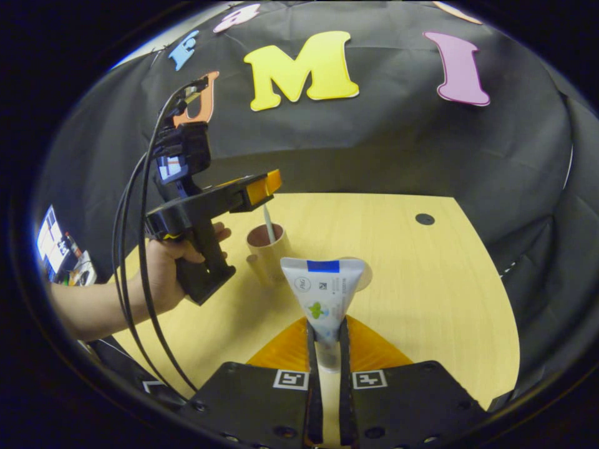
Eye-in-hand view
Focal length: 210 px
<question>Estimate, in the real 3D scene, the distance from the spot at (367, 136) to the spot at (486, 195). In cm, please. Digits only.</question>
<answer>43.1</answer>
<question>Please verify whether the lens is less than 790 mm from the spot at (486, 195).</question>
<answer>Yes.</answer>
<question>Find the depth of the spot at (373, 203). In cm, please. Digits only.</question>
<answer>54.0</answer>
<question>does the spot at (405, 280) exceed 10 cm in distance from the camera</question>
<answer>Yes.</answer>
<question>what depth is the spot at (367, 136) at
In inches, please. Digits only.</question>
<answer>19.2</answer>
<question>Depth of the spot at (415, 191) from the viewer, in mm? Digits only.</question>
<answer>537</answer>
